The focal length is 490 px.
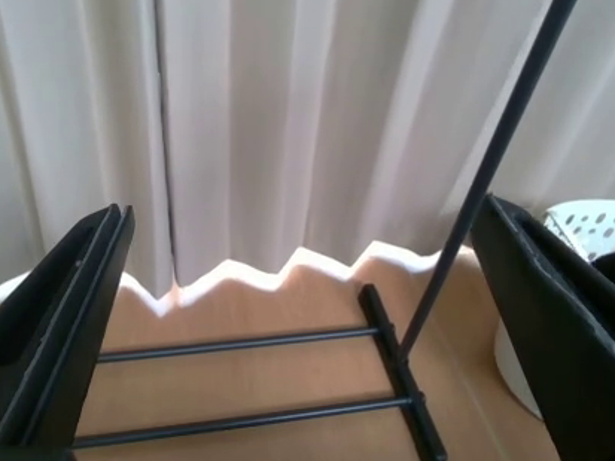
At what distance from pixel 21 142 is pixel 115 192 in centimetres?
18.8

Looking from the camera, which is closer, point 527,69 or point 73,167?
point 527,69

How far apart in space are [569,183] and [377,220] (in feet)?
1.532

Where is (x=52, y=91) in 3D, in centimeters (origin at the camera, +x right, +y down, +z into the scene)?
(-39.6, -21.7, 72.1)

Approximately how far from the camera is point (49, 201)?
0.823m

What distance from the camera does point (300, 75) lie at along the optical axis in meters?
0.821

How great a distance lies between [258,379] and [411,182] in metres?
0.538

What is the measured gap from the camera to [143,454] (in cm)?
80.8

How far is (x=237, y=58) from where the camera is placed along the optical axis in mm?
796

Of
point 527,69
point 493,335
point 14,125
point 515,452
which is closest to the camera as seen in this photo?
point 527,69

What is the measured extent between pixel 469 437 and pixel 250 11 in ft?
2.771

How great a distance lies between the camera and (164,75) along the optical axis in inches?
28.65

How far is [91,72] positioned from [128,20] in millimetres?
124

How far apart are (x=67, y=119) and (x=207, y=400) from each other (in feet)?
1.842

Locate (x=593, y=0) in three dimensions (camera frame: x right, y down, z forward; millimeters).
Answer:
(488, -396, 875)

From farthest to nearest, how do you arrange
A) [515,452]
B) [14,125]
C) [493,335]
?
[493,335] > [515,452] > [14,125]

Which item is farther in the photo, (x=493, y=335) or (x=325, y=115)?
(x=493, y=335)

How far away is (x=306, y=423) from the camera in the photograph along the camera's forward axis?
2.942ft

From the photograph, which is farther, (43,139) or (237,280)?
(237,280)

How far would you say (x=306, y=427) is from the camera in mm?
892

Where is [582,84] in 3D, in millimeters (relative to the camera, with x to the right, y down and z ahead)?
(529, -284, 982)

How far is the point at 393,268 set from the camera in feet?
4.094

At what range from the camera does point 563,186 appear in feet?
3.907
